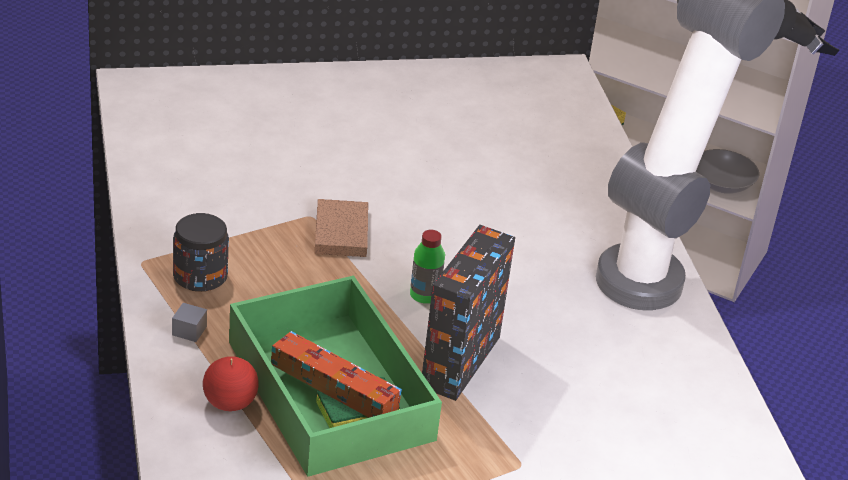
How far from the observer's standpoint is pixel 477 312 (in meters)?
2.48

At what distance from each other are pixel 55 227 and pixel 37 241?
6.5 cm

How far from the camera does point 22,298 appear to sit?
3.78m

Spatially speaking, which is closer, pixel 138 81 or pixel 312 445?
pixel 312 445

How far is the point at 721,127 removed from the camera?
13.284 feet

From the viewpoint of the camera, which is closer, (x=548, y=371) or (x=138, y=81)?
(x=548, y=371)

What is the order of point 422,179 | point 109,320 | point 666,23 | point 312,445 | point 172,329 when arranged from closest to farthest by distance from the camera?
point 312,445
point 172,329
point 422,179
point 109,320
point 666,23

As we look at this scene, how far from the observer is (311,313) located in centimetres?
262.9

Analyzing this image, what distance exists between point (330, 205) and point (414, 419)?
0.55m

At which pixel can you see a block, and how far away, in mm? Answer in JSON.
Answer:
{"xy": [189, 322], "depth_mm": 2573}

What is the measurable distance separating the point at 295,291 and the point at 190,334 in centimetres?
16.9

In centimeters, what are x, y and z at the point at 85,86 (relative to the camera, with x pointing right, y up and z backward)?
(-87.1, 39.5, -446.5)

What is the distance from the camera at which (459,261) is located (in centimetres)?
248.5

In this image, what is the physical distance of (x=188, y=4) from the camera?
10.232 ft

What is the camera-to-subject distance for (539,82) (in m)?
3.26

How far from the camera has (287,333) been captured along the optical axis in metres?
2.62

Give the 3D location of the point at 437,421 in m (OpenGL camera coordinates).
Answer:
(0.019, -0.256, -2.446)

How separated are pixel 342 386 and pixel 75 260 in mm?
1599
